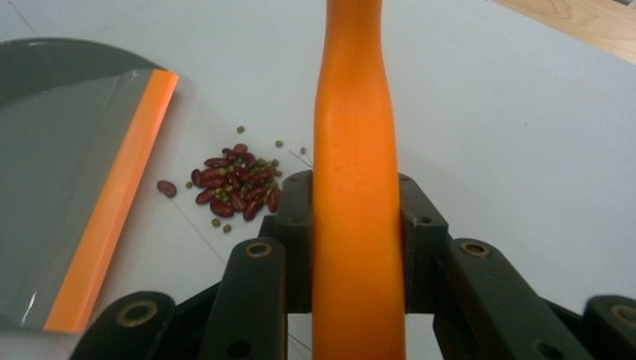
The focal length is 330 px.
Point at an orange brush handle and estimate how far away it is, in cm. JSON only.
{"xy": [359, 288], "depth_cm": 7.6}
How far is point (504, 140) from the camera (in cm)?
21.1
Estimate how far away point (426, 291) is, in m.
0.078
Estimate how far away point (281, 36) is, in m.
0.271
